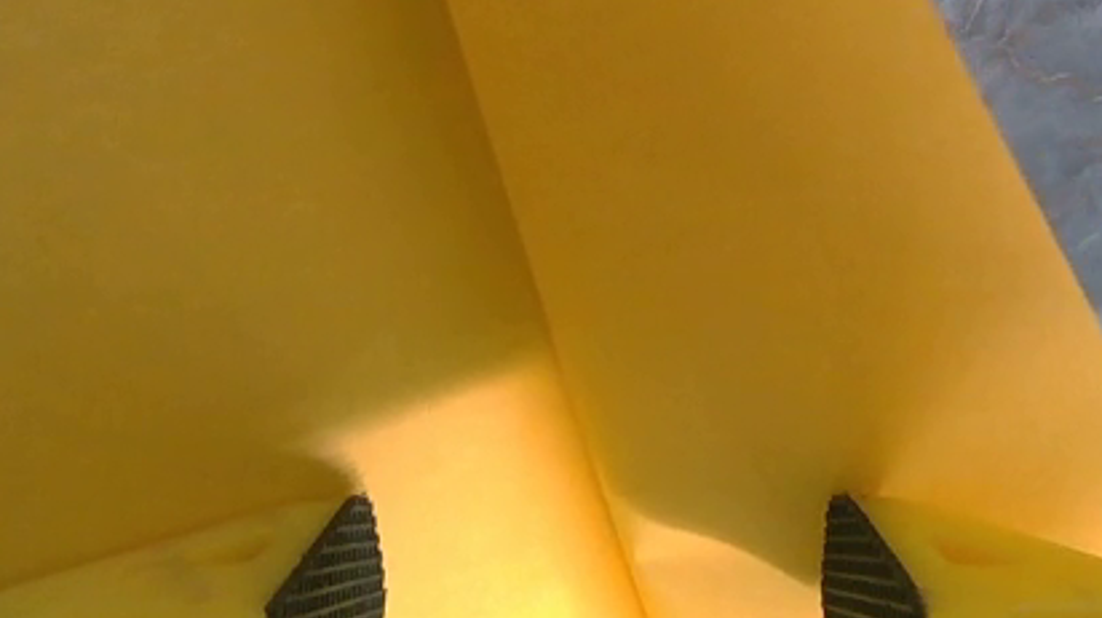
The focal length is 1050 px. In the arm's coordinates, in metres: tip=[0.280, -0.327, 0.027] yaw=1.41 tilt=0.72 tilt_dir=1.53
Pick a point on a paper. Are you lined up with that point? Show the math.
Paper: at (250, 52)
Spot straight below the gripper: (538, 506)
Error right in the image ≈ -0.021 m
Error up in the image ≈ 0.047 m
Image right, in the arm's axes = (cos(yaw), sin(yaw)) = (cos(1.41), sin(1.41)) = (0.160, 0.987)
Image up, in the arm's axes = (-sin(yaw), cos(yaw)) = (-0.987, 0.160)
Move = error right × image right + error up × image up = -0.021 × (0.160, 0.987) + 0.047 × (-0.987, 0.160) = (-0.050, -0.013) m
New position = tip + move = (0.280, -0.327) + (-0.050, -0.013) = (0.230, -0.340) m
Distance to move = √((-0.050)² + (-0.013)²) = 0.052 m
Lined up (within 0.02 m)? 0.052 ≥ 0.02, so no
